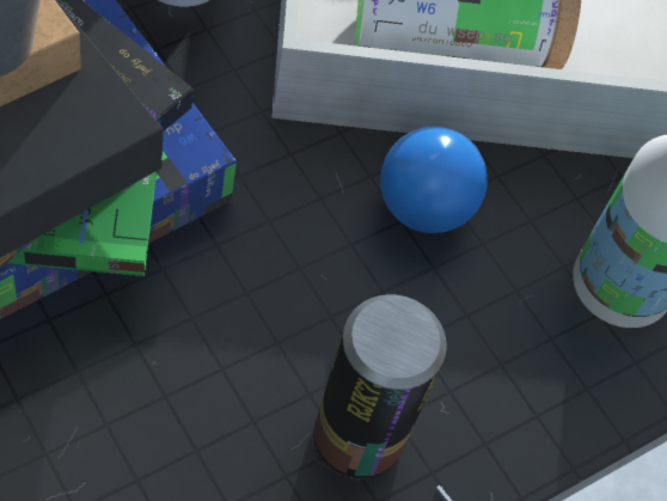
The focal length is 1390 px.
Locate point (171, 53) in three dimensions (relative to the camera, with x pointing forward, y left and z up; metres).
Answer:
(0.941, 0.110, 0.134)

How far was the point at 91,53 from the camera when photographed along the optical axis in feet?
2.56

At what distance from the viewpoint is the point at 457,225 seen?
0.87 m

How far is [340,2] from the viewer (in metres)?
0.98

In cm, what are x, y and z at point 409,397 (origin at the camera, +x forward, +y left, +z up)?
(70.7, -3.8, -7.4)

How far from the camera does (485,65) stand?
87.5 cm

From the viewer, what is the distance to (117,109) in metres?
0.76

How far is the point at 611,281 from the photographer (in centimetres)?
84.8

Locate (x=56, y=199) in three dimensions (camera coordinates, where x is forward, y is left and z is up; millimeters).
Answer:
(744, 148, 28)

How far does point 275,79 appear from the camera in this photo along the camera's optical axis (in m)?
0.93

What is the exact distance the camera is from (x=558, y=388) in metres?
0.85

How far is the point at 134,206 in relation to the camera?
31.65 inches
